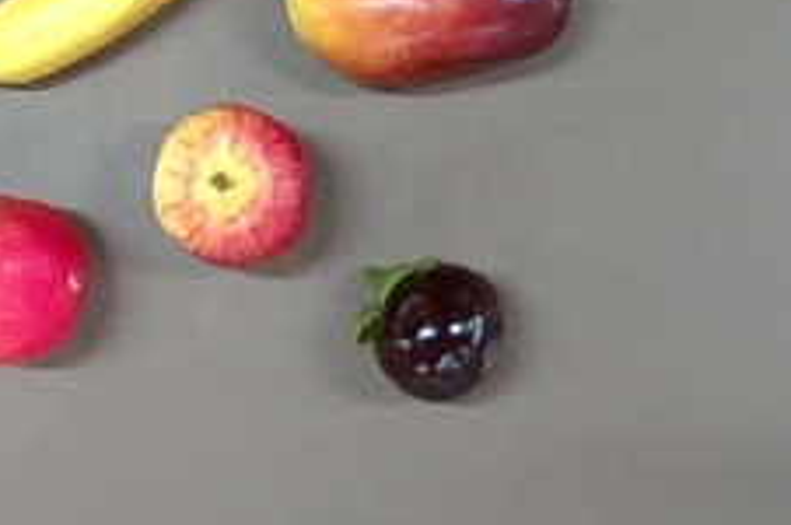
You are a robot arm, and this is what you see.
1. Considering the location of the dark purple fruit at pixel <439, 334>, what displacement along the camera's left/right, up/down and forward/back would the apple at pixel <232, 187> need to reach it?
Right: 3.4 inches, down: 2.4 inches, forward: 0.5 inches.
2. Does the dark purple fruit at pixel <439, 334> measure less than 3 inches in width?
Yes.
